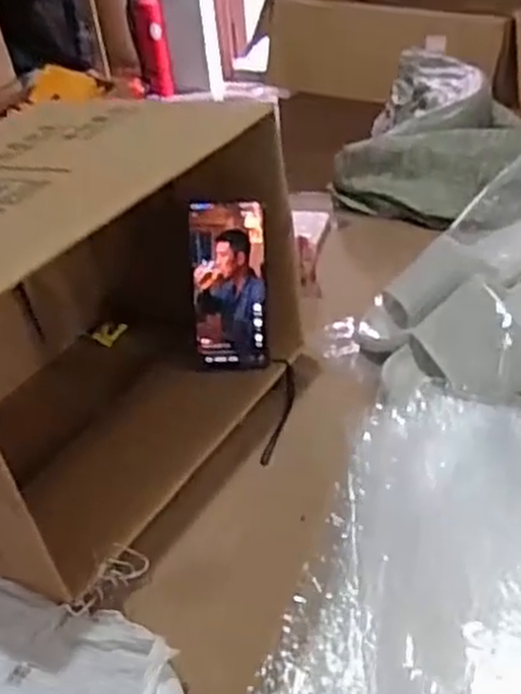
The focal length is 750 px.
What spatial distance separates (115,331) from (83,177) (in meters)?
0.312

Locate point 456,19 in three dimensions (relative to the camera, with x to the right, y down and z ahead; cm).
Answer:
(54.4, -85.6, 234.6)

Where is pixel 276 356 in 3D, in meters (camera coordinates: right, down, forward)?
(0.018, 0.015, 0.812)

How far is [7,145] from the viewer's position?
754 millimetres

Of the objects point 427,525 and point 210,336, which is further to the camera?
point 210,336

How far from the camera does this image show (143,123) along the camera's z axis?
73.1 centimetres

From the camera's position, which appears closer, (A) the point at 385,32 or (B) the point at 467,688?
(B) the point at 467,688

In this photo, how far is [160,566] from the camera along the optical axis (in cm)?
60.0

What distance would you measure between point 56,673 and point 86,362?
439mm

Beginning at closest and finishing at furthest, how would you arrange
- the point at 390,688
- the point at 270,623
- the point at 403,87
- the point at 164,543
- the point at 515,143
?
the point at 390,688 < the point at 270,623 < the point at 164,543 < the point at 515,143 < the point at 403,87

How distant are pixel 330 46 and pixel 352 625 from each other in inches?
91.34

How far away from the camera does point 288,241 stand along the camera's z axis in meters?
0.803

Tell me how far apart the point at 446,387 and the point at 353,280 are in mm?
393

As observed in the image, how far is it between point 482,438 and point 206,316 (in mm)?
303

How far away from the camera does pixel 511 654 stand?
48.3 cm

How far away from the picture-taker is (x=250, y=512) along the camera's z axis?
655 millimetres

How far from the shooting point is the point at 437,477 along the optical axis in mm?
609

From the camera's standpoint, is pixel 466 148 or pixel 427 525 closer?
pixel 427 525

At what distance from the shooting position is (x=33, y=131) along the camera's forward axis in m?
0.780

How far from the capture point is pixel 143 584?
23.09 inches

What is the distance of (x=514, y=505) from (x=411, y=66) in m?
1.126

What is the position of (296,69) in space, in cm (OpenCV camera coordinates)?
(11.8, -81.1, 261.8)

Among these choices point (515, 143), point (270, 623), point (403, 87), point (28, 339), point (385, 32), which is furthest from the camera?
point (385, 32)
